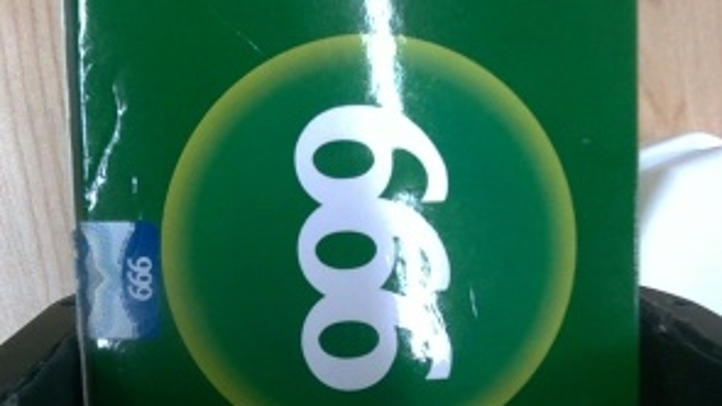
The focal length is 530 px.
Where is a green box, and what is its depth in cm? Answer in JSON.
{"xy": [356, 145], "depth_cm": 6.8}
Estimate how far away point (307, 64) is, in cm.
6.7
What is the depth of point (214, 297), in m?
0.068
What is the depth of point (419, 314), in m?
0.069
